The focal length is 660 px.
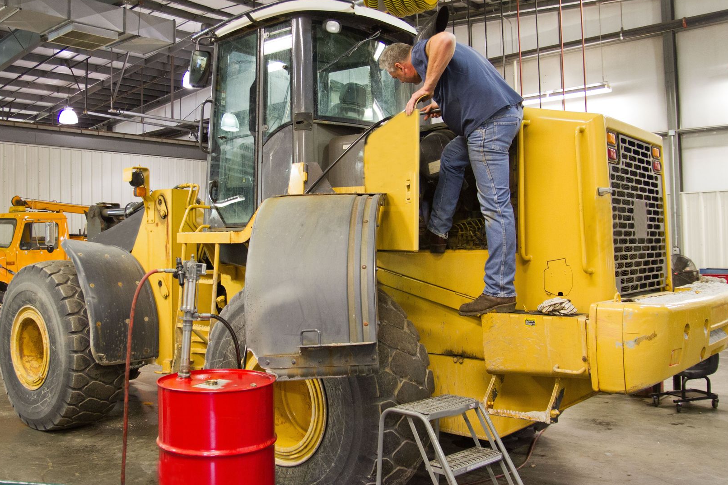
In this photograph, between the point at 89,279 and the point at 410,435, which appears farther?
the point at 89,279

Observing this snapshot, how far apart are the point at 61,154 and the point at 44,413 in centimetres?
1251

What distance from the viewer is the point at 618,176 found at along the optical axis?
10.8 ft

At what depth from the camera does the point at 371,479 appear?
302 cm

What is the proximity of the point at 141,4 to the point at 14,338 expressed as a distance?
847 cm

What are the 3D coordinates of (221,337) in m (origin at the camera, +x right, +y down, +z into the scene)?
(-0.78, 0.52, 3.55)

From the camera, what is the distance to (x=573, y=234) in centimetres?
311

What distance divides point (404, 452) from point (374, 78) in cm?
231

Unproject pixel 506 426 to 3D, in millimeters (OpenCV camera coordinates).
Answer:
(727, 943, 3365)

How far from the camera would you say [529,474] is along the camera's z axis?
13.4 ft

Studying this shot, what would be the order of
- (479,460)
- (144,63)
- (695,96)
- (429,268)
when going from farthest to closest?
(144,63) > (695,96) > (429,268) > (479,460)

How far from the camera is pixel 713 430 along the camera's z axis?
205 inches

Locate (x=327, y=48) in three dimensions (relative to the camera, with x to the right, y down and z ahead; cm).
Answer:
(-22, -118, 398)

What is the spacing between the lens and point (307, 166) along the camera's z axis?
356cm

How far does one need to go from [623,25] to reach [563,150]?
11794mm

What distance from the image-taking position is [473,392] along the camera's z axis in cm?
338

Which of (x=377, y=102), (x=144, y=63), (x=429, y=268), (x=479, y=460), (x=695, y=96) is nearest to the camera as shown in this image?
(x=479, y=460)

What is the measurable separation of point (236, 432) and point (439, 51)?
196cm

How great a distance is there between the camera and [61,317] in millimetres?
4635

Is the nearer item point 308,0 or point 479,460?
point 479,460

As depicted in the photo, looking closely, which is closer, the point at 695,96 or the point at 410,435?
the point at 410,435

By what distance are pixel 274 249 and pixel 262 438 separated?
0.82m

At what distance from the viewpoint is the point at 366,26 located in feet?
13.6
